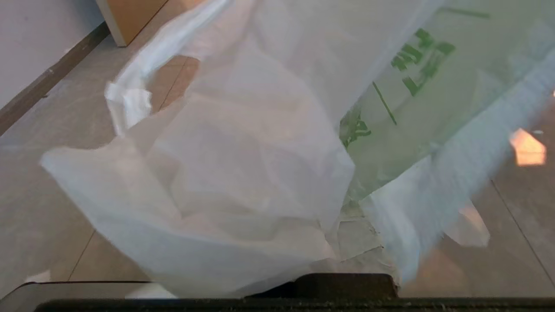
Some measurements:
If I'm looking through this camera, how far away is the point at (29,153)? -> It's about 1.051 metres away.
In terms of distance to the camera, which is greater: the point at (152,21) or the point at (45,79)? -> The point at (152,21), it's more distant.
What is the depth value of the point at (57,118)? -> 1.196 metres from the camera.
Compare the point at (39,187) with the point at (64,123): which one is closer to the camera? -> The nearer one is the point at (39,187).
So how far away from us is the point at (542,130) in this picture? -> Close to 1.073 metres.
